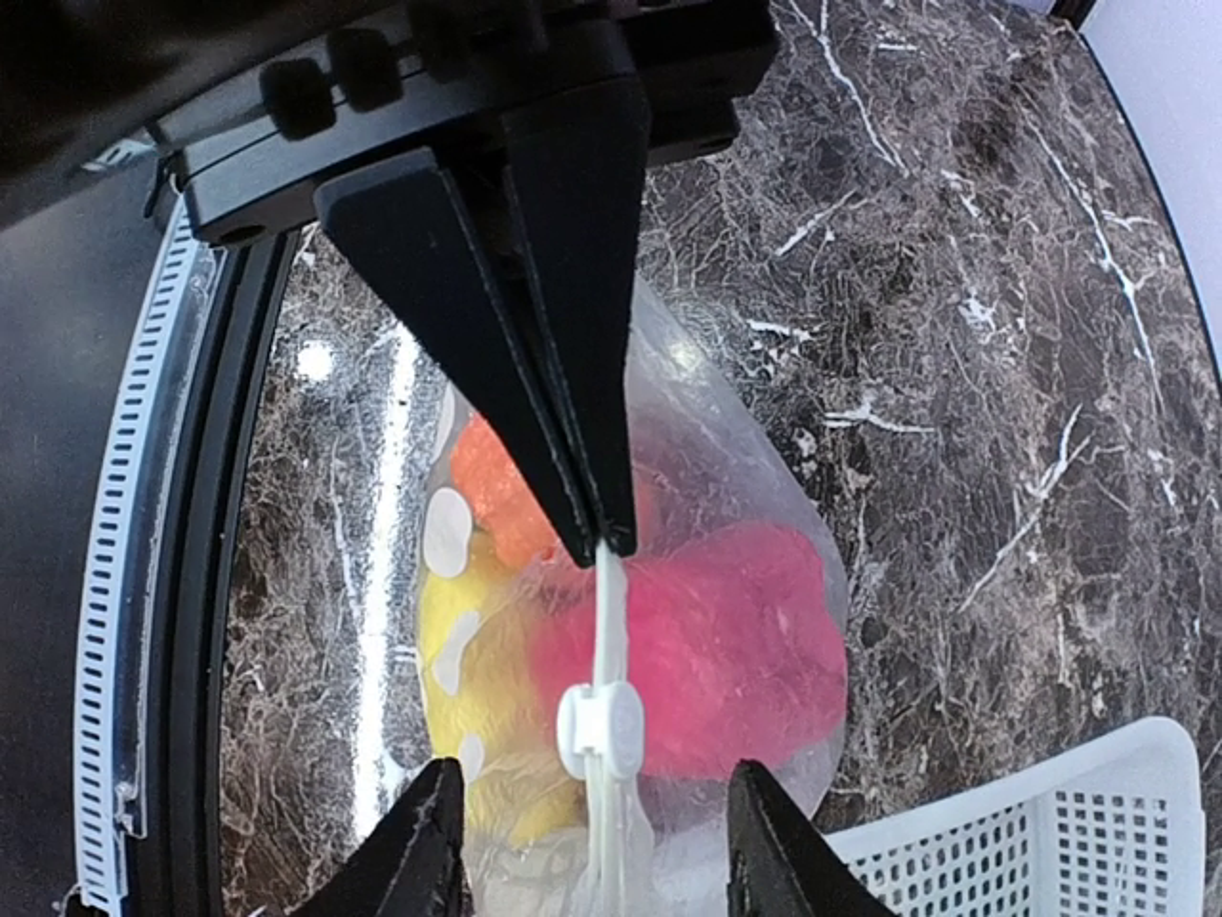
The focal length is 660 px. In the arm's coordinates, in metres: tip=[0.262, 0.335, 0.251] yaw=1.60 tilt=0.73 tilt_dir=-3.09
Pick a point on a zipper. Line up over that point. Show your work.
Zipper: at (610, 631)
Going straight down, the gripper lands at: (595, 792)
Error right in the image: about 0.003 m
Error up in the image: about 0.026 m
Image right, in the arm's axes = (cos(yaw), sin(yaw)) = (cos(1.60), sin(1.60)) = (-0.029, 1.000)
Image up, in the arm's axes = (-sin(yaw), cos(yaw)) = (-1.000, -0.029)
Move = error right * image right + error up * image up = 0.003 * (-0.029, 1.000) + 0.026 * (-1.000, -0.029) = (-0.026, 0.002) m
Goal = tip + move = (0.262, 0.335) + (-0.026, 0.002) = (0.236, 0.337) m
Distance to move = sqrt((-0.026)^2 + 0.002^2) = 0.026 m
Already lined up (within 0.02 m)? 0.026 >= 0.02, so no
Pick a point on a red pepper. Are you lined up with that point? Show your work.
Red pepper: at (736, 640)
Going straight down, the gripper lands at: (595, 792)
Error right in the image: about 0.034 m
Error up in the image: about 0.024 m
Image right, in the arm's axes = (cos(yaw), sin(yaw)) = (cos(1.60), sin(1.60)) = (-0.029, 1.000)
Image up, in the arm's axes = (-sin(yaw), cos(yaw)) = (-1.000, -0.029)
Move = error right * image right + error up * image up = 0.034 * (-0.029, 1.000) + 0.024 * (-1.000, -0.029) = (-0.025, 0.033) m
Goal = tip + move = (0.262, 0.335) + (-0.025, 0.033) = (0.237, 0.368) m
Distance to move = sqrt((-0.025)^2 + 0.033^2) = 0.041 m
Lined up (within 0.02 m)? 0.041 >= 0.02, so no
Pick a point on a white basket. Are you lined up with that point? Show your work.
White basket: at (1032, 831)
Going straight down, the gripper lands at: (595, 792)
Error right in the image: about 0.250 m
Error up in the image: about -0.107 m
Image right, in the arm's axes = (cos(yaw), sin(yaw)) = (cos(1.60), sin(1.60)) = (-0.029, 1.000)
Image up, in the arm's axes = (-sin(yaw), cos(yaw)) = (-1.000, -0.029)
Move = error right * image right + error up * image up = 0.250 * (-0.029, 1.000) + (-0.107) * (-1.000, -0.029) = (0.100, 0.253) m
Goal = tip + move = (0.262, 0.335) + (0.100, 0.253) = (0.362, 0.588) m
Distance to move = sqrt(0.100^2 + 0.253^2) = 0.272 m
Lined up (within 0.02 m)? 0.272 >= 0.02, so no
